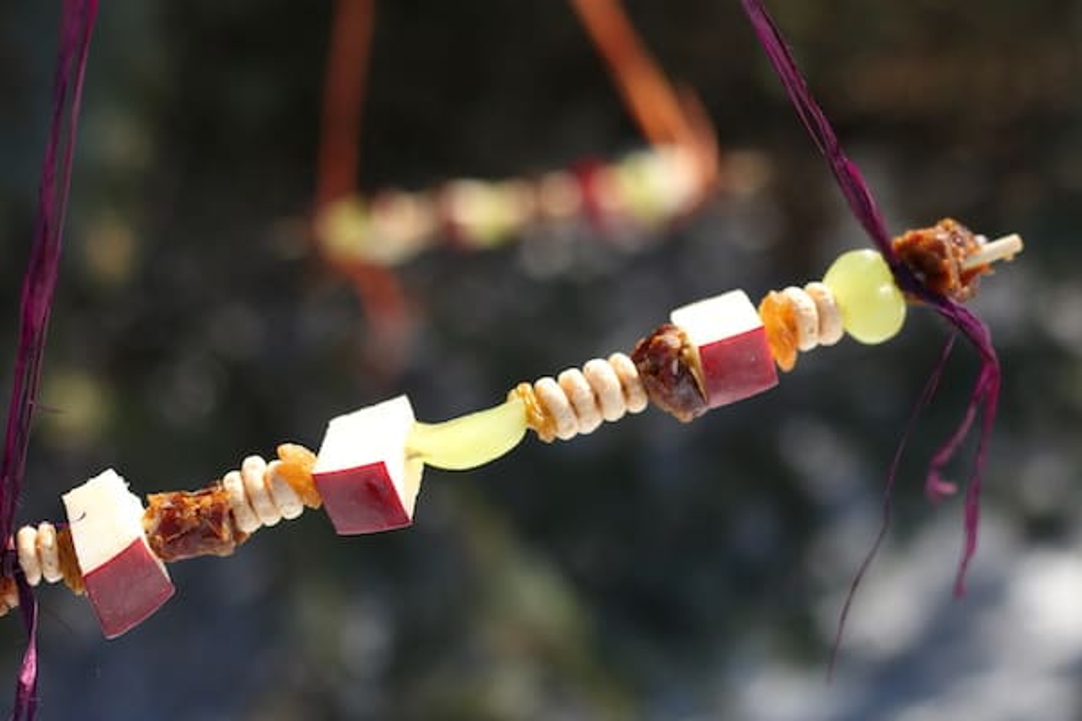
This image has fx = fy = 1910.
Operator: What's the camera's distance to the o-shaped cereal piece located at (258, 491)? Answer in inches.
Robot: 12.9 in
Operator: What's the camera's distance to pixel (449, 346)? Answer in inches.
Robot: 31.0 in
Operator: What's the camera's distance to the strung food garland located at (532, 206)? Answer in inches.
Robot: 28.0 in
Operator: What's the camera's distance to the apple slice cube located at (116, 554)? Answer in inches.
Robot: 12.6 in
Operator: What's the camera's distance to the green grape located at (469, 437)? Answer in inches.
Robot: 13.1 in
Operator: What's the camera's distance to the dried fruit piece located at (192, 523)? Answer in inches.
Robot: 12.8 in
